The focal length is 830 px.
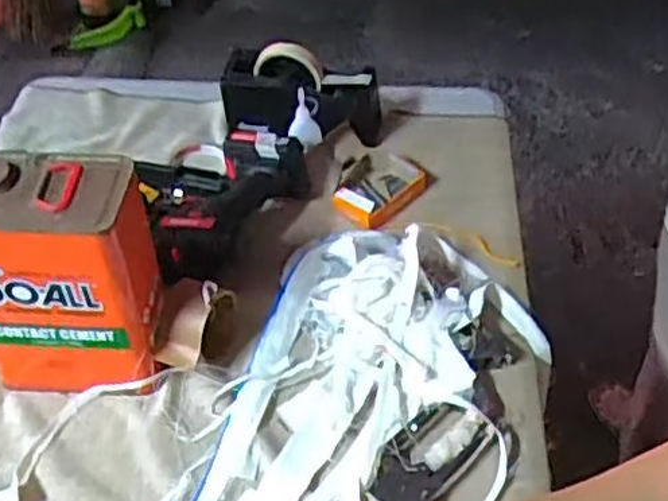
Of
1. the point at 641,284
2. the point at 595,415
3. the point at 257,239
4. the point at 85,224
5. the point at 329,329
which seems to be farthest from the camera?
the point at 641,284

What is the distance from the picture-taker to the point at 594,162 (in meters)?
2.38

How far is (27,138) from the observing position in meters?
1.16

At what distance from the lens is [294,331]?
2.943 ft

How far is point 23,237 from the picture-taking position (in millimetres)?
711

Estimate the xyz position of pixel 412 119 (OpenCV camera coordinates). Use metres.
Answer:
(0.112, -0.184, 1.176)

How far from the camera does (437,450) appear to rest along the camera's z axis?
76.7 cm

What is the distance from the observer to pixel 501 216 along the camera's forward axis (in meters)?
1.01

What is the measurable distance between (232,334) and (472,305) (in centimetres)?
26.0

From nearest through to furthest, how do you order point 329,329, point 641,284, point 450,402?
1. point 450,402
2. point 329,329
3. point 641,284

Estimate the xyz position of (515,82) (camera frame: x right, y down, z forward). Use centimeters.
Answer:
(55.1, -50.8, 252.3)

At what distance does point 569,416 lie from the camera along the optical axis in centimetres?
166.9

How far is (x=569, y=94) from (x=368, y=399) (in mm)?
2022

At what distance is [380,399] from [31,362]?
0.35 m

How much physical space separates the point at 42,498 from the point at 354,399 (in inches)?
12.09

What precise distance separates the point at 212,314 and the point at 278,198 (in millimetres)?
210

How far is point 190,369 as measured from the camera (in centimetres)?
84.2

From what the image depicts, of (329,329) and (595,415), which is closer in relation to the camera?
(329,329)

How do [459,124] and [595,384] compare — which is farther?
[595,384]

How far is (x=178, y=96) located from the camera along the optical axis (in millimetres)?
1242

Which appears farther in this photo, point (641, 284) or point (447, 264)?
point (641, 284)

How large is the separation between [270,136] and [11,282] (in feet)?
1.25

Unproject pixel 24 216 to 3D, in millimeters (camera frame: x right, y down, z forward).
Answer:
(-263, -29, 723)
